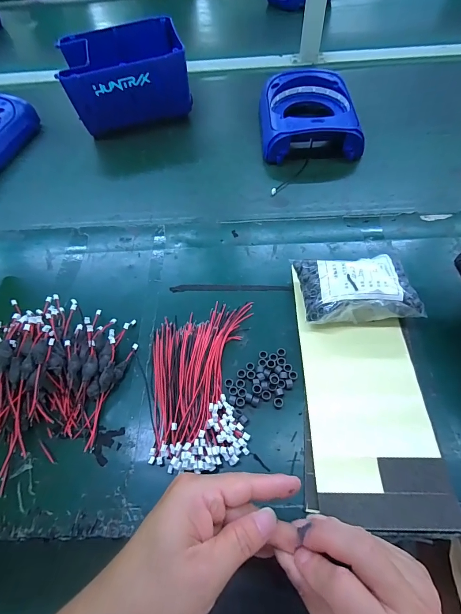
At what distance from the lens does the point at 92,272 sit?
1.507 feet

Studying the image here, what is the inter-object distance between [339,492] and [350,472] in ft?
0.10

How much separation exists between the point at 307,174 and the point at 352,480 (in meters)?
0.46

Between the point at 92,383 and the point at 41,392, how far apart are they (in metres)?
0.05

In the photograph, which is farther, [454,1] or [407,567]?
[454,1]

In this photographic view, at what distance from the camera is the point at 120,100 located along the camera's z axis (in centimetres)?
55.2

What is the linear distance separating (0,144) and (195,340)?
530 mm

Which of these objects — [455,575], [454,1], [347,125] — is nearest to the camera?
[455,575]

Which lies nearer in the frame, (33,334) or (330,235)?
(33,334)

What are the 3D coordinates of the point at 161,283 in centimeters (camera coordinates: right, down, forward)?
(-9.4, -3.2, 44.4)

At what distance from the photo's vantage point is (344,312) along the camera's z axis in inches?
14.49

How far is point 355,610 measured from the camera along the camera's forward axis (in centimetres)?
17.1

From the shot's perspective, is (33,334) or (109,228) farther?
(109,228)

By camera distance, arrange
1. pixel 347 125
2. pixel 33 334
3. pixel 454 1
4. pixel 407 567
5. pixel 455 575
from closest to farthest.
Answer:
1. pixel 407 567
2. pixel 33 334
3. pixel 455 575
4. pixel 347 125
5. pixel 454 1

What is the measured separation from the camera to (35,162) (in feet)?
1.99

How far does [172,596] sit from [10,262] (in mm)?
478

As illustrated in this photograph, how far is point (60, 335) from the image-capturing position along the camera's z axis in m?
0.38

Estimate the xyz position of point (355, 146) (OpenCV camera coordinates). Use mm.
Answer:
(211, -272, 545)

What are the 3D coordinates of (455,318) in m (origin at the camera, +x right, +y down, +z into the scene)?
(0.264, 0.013, 0.380)

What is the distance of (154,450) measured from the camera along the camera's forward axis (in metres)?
0.33

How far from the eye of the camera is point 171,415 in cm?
33.6

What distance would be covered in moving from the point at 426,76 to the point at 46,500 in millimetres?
969

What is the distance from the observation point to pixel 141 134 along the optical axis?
24.76 inches
